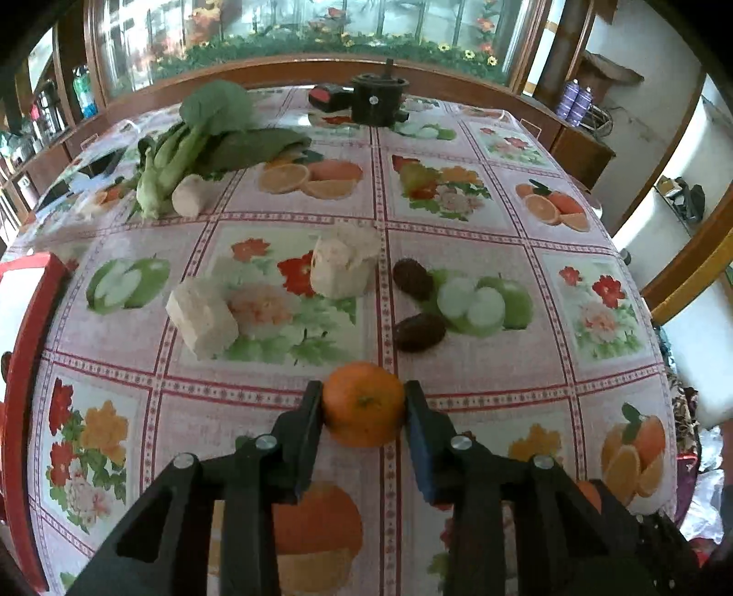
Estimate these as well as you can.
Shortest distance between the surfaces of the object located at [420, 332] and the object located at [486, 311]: 2.6 cm
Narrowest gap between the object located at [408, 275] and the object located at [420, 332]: 1.8 cm
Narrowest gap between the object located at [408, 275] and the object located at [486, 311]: 2.7 cm
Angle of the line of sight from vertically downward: 33°
